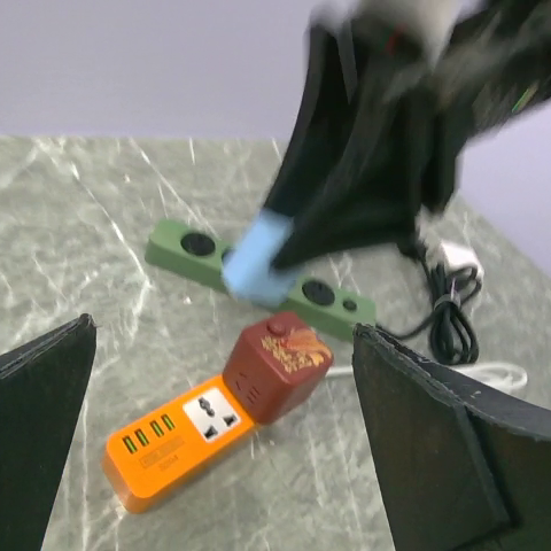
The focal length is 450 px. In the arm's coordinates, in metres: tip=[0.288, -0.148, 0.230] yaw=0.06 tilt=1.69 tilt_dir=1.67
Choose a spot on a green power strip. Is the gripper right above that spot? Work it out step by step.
Green power strip: pixel (179, 249)
Where the gripper would land: (132, 536)
Offset right in the picture ≈ -0.004 m
Offset up in the picture ≈ 0.251 m
Picture right, in the arm's axes = (cos(yaw), sin(yaw)) = (cos(0.06), sin(0.06)) = (0.998, 0.060)
Picture up, in the arm's axes = (-sin(yaw), cos(yaw)) = (-0.060, 0.998)
Move = offset right × picture right + offset up × picture up = -0.004 × (0.998, 0.060) + 0.251 × (-0.060, 0.998) = (-0.019, 0.250) m
Goal = tip + move = (0.288, -0.148) + (-0.019, 0.250) = (0.269, 0.102) m
Distance to move = √((-0.019)² + 0.250²) = 0.251 m
Lined up (within 0.02 m)? 0.251 ≥ 0.02, so no
